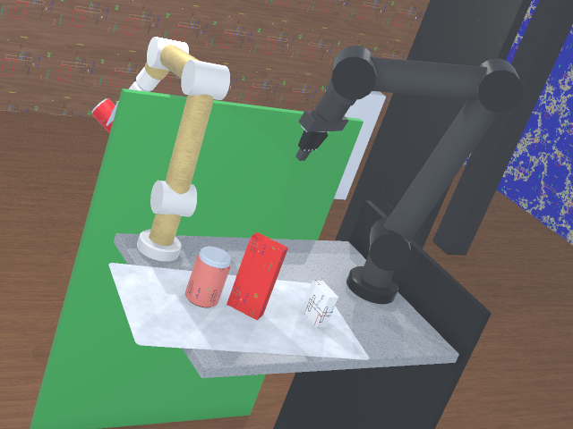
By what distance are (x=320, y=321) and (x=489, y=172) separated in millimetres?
2725

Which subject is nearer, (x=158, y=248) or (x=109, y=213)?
(x=158, y=248)

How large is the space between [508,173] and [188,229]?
12.658 ft

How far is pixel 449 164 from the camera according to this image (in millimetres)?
2360

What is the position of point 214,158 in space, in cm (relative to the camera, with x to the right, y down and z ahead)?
(-19.4, -15.1, 259.0)

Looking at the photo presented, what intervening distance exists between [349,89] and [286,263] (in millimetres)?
533

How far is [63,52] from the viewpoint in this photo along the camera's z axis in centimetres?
477.9

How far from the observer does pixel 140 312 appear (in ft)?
6.88

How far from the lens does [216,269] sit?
2.16 m

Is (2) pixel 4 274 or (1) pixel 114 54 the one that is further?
(1) pixel 114 54

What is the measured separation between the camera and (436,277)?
2.50 meters

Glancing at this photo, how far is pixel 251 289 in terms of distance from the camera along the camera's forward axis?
87.06 inches

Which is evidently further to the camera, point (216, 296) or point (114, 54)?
point (114, 54)

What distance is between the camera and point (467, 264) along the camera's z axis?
16.275ft

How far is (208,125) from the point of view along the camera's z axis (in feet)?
8.28

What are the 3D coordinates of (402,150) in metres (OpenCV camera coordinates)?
(0.474, -0.262, 3.927)

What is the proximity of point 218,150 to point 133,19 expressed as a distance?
252.3 cm
